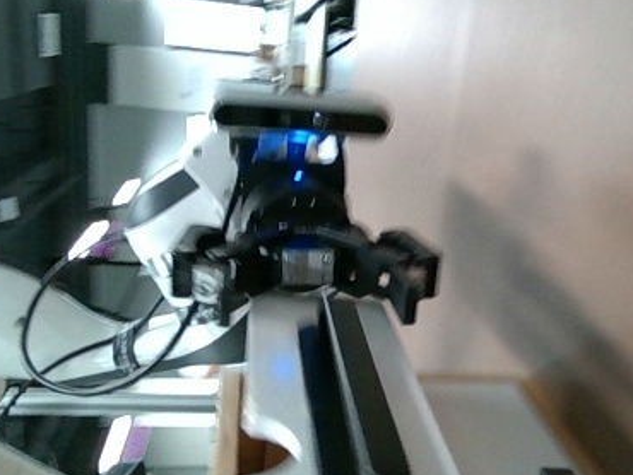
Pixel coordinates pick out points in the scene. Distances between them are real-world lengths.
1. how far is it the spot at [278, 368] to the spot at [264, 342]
3.0 centimeters
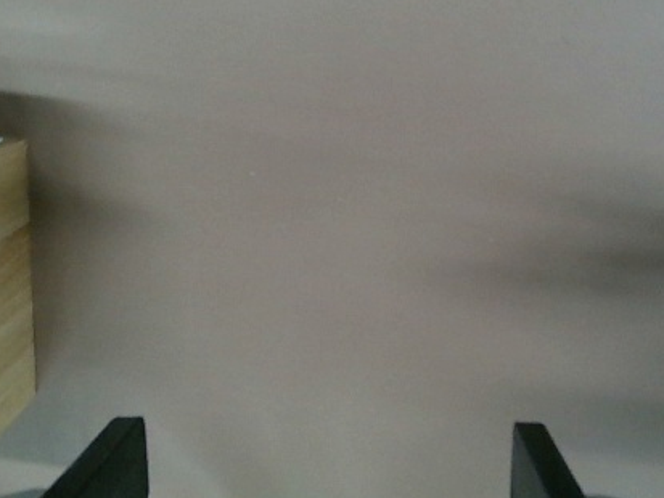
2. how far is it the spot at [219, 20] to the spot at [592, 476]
52.5 centimeters
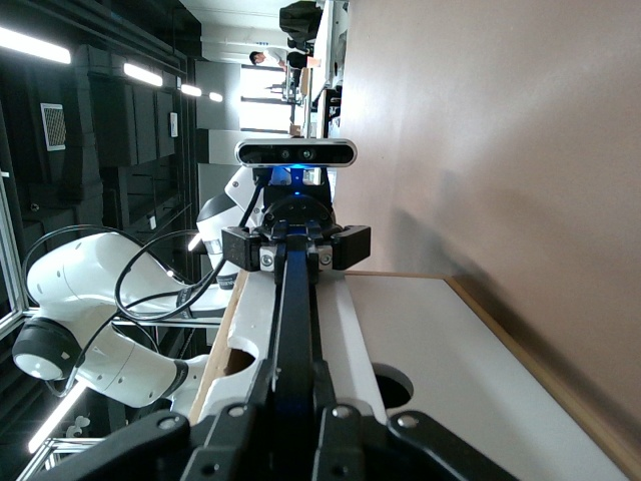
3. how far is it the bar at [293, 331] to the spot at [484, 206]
23.2 centimeters
